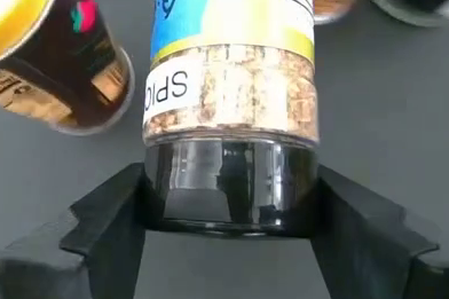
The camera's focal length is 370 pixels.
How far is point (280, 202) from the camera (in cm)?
8.2
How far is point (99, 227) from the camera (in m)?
0.068
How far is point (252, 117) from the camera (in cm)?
8.3
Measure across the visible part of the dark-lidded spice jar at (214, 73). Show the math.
Real size ~ 4.3 cm
Endpoints: (148, 73), (314, 73)
Size in the image = 314 - 148 = 166 px
